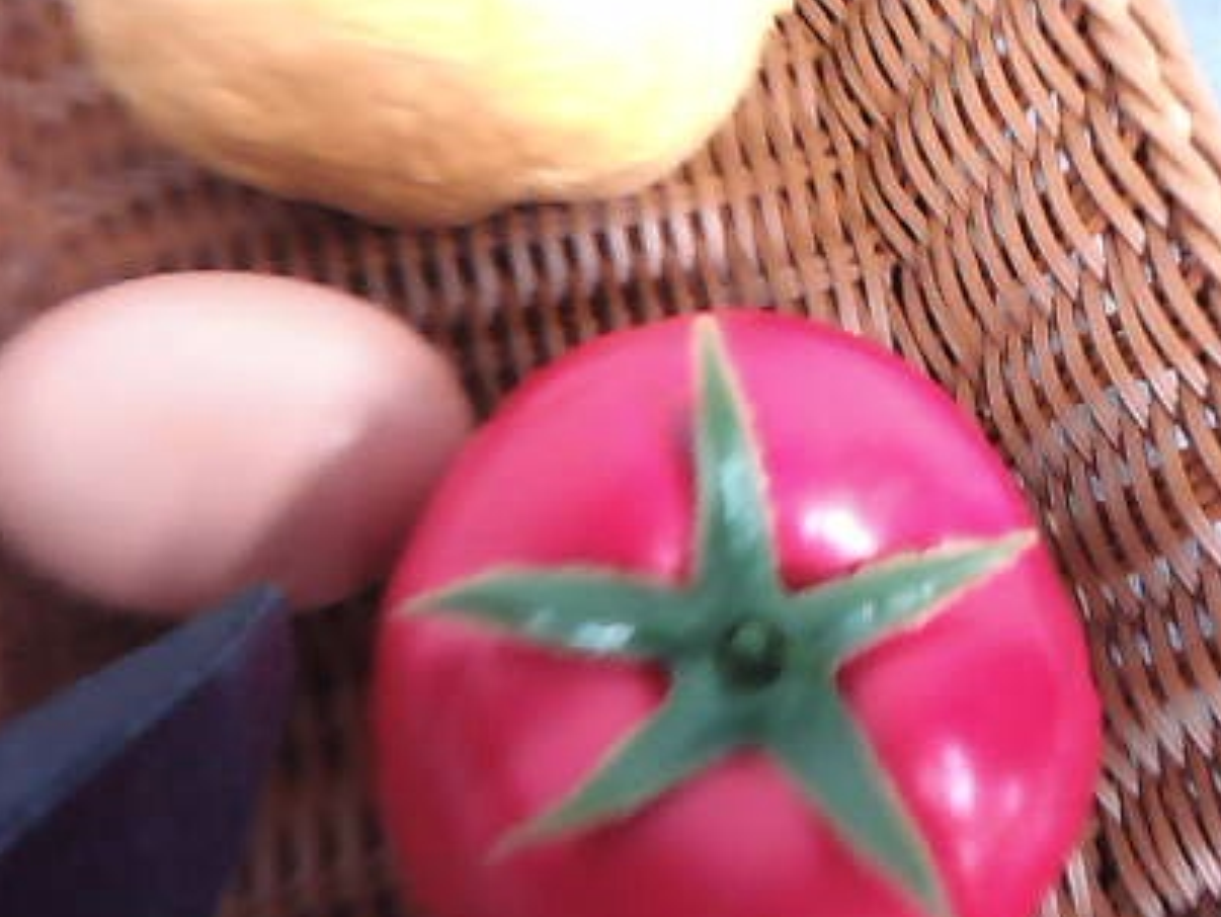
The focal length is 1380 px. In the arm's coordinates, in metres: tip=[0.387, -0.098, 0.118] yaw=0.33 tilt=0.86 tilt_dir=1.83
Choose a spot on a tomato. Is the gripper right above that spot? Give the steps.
Tomato: pixel (739, 709)
Spot straight below the gripper: (782, 639)
Gap right in the image: about -0.004 m
Gap up in the image: about -0.007 m
Image right, in the arm's axes = (cos(yaw), sin(yaw)) = (cos(0.33), sin(0.33)) = (0.946, 0.324)
Image up, in the arm's axes = (-sin(yaw), cos(yaw)) = (-0.324, 0.946)
Move = gap right * image right + gap up * image up = -0.004 * (0.946, 0.324) + (-0.007) * (-0.324, 0.946) = (-0.002, -0.008) m
New position = tip + move = (0.387, -0.098) + (-0.002, -0.008) = (0.385, -0.106) m
Length of the move = sqrt((-0.002)^2 + (-0.008)^2) = 0.008 m
Lined up (within 0.02 m)? 0.008 < 0.02, so yes
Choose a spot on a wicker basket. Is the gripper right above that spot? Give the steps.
Wicker basket: pixel (976, 168)
Spot straight below the gripper: (782, 639)
Gap right in the image: about 0.033 m
Gap up in the image: about 0.083 m
Image right, in the arm's axes = (cos(yaw), sin(yaw)) = (cos(0.33), sin(0.33)) = (0.946, 0.324)
Image up, in the arm's axes = (-sin(yaw), cos(yaw)) = (-0.324, 0.946)
Move = gap right * image right + gap up * image up = 0.033 * (0.946, 0.324) + 0.083 * (-0.324, 0.946) = (0.004, 0.089) m
New position = tip + move = (0.387, -0.098) + (0.004, 0.089) = (0.391, -0.009) m
Length of the move = sqrt(0.004^2 + 0.089^2) = 0.089 m
Lined up (within 0.02 m)? 0.089 >= 0.02, so no
